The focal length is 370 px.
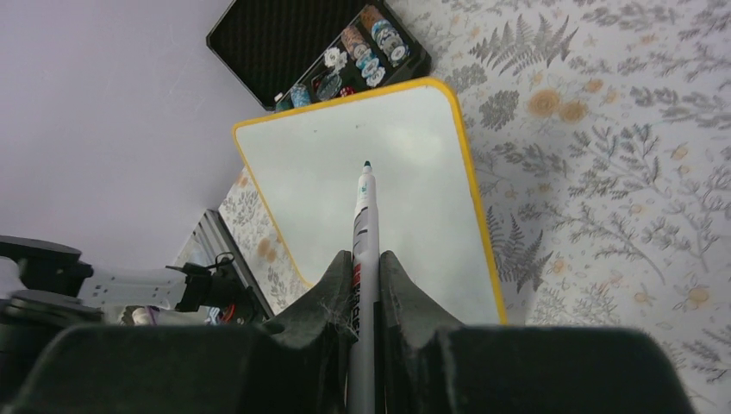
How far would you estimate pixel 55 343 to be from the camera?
0.034m

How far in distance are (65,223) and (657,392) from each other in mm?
1069

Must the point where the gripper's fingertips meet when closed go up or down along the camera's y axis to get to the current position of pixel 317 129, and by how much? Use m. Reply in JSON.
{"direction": "up", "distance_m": 0.108}

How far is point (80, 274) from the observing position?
459 millimetres

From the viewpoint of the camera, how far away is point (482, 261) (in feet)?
1.156

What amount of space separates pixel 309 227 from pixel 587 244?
34.6 centimetres

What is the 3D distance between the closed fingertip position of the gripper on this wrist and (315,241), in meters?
0.401

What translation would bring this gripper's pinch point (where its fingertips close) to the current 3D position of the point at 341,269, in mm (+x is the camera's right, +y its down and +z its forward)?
(-8, 0, -32)

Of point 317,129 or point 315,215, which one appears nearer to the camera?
point 317,129

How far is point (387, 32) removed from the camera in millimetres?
631

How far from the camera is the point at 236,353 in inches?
1.29

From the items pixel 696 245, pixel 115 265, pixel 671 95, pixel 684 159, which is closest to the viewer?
pixel 696 245

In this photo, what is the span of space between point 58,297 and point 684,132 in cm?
57.9

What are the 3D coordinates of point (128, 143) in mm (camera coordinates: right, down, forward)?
(-536, -150, 821)

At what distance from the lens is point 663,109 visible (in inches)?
15.43

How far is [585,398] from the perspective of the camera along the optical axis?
30 millimetres

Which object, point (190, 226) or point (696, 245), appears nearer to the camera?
point (696, 245)

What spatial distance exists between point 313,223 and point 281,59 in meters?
0.450

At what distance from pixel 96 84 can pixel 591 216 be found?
89.5 centimetres

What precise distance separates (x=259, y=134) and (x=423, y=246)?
0.257 m

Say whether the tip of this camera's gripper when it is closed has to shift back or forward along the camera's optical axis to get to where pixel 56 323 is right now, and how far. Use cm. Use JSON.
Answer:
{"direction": "forward", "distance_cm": 10.3}

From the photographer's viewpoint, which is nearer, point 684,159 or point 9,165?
point 684,159

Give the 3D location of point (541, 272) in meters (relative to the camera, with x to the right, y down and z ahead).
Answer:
(0.194, 0.068, 0.418)

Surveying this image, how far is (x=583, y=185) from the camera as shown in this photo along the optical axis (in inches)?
16.47

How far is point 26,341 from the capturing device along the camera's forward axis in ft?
0.785

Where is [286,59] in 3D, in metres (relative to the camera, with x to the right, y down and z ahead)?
(-0.175, -0.321, 0.788)

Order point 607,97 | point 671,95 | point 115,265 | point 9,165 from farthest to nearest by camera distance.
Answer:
1. point 115,265
2. point 9,165
3. point 607,97
4. point 671,95
